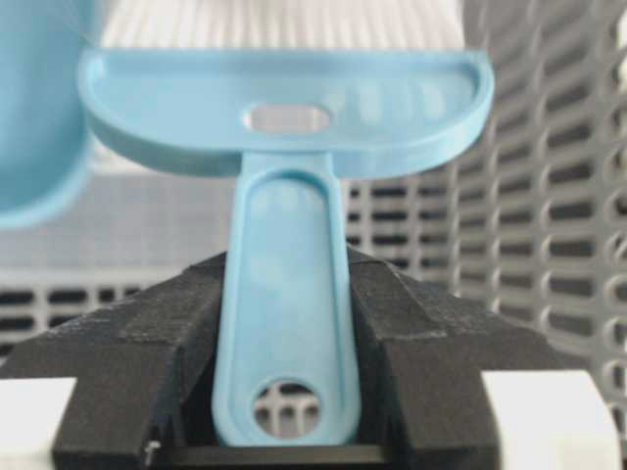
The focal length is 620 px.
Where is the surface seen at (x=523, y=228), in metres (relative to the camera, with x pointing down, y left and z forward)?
(-0.001, -0.104, 0.294)

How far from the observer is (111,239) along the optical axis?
28.3cm

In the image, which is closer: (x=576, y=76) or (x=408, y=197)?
(x=576, y=76)

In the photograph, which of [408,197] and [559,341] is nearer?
[559,341]

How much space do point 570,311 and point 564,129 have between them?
77mm

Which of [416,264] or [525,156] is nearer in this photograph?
[525,156]

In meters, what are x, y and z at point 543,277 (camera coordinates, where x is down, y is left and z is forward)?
(0.021, -0.107, 0.276)

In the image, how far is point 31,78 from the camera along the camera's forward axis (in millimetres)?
279

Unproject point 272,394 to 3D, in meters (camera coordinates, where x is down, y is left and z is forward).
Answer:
(0.096, 0.017, 0.365)

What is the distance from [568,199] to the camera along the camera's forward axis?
0.260 m

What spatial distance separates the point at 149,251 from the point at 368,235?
0.457ft

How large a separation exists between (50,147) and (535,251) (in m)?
0.222

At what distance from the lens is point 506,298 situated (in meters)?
0.304

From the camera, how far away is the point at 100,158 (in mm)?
284

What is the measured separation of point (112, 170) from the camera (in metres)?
0.284

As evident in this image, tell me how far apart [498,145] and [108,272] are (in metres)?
0.197

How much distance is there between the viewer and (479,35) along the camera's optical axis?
1.052 feet

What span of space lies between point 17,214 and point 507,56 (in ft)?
0.759

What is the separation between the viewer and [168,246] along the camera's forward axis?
286 millimetres

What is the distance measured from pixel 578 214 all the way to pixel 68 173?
0.700ft

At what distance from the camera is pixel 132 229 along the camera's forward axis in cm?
28.4
